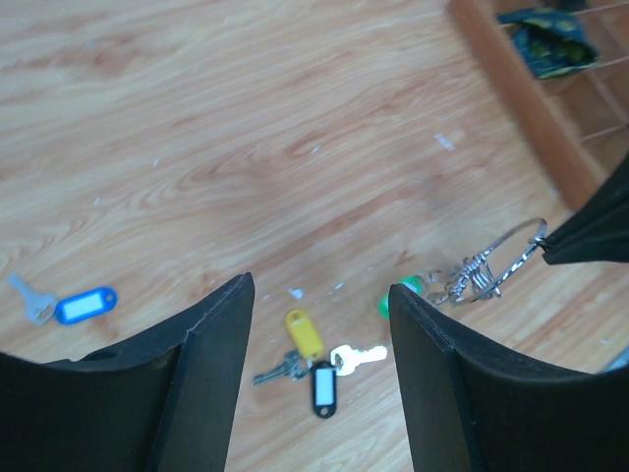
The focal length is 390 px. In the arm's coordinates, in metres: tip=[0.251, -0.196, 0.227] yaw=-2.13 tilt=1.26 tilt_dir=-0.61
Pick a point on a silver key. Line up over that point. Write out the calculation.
Silver key: at (291, 369)
Where the gripper would land: (283, 348)
Gap right in the picture ≈ 0.008 m
Gap up in the picture ≈ -0.018 m
Picture right, in the arm's axes = (cos(yaw), sin(yaw)) = (cos(-2.13), sin(-2.13)) = (-0.531, -0.848)
Picture up, in the arm's axes = (-sin(yaw), cos(yaw)) = (0.848, -0.531)
Move = gap right × picture right + gap up × picture up = 0.008 × (-0.531, -0.848) + (-0.018) × (0.848, -0.531) = (-0.020, 0.003) m
Target = tip + move = (0.251, -0.196) + (-0.020, 0.003) = (0.231, -0.193) m
Distance to move = √((-0.020)² + 0.003²) = 0.02022 m
Lined up before moving (within 0.02 m)? 0.02022 ≥ 0.02, so no
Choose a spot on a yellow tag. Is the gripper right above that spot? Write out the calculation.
Yellow tag: at (309, 343)
Where the gripper would land: (283, 348)
Gap right in the picture ≈ 0.022 m
Gap up in the picture ≈ 0.004 m
Picture right, in the arm's axes = (cos(yaw), sin(yaw)) = (cos(-2.13), sin(-2.13)) = (-0.531, -0.848)
Picture up, in the arm's axes = (-sin(yaw), cos(yaw)) = (0.848, -0.531)
Move = gap right × picture right + gap up × picture up = 0.022 × (-0.531, -0.848) + 0.004 × (0.848, -0.531) = (-0.008, -0.021) m
Target = tip + move = (0.251, -0.196) + (-0.008, -0.021) = (0.243, -0.217) m
Distance to move = √((-0.008)² + (-0.021)²) = 0.022 m
Lined up (within 0.02 m)? 0.022 ≥ 0.02, so no
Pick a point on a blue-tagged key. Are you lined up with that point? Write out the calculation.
Blue-tagged key: at (94, 302)
Where the gripper would land: (283, 348)
Gap right in the picture ≈ -0.165 m
Gap up in the picture ≈ 0.030 m
Picture right, in the arm's axes = (cos(yaw), sin(yaw)) = (cos(-2.13), sin(-2.13)) = (-0.531, -0.848)
Picture up, in the arm's axes = (-sin(yaw), cos(yaw)) = (0.848, -0.531)
Move = gap right × picture right + gap up × picture up = -0.165 × (-0.531, -0.848) + 0.030 × (0.848, -0.531) = (0.113, 0.124) m
Target = tip + move = (0.251, -0.196) + (0.113, 0.124) = (0.364, -0.072) m
Distance to move = √(0.113² + 0.124²) = 0.168 m
Lined up (within 0.02 m)? 0.168 ≥ 0.02, so no
